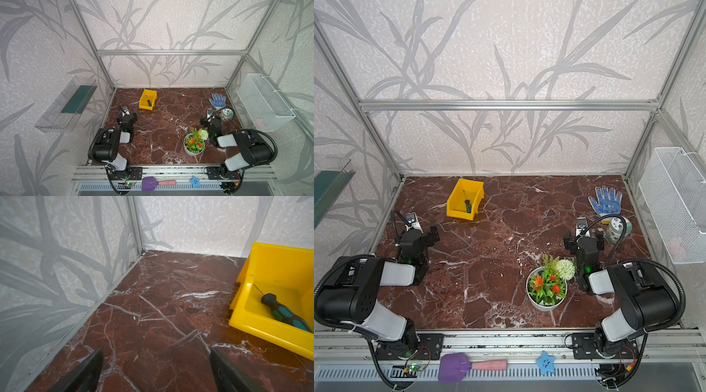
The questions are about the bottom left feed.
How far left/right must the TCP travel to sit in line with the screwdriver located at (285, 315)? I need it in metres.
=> Around 0.208m right.
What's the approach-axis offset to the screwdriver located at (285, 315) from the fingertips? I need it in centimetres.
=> Still 7.9cm.
